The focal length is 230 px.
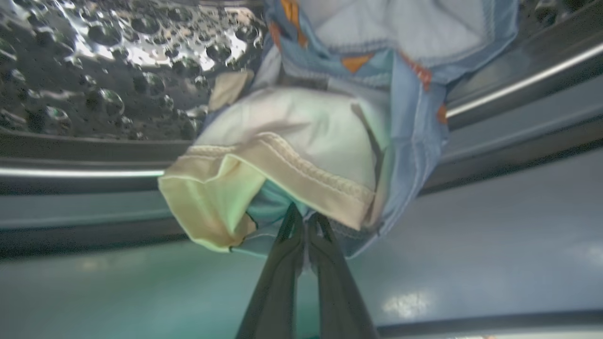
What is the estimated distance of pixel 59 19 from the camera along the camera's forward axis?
0.647ft
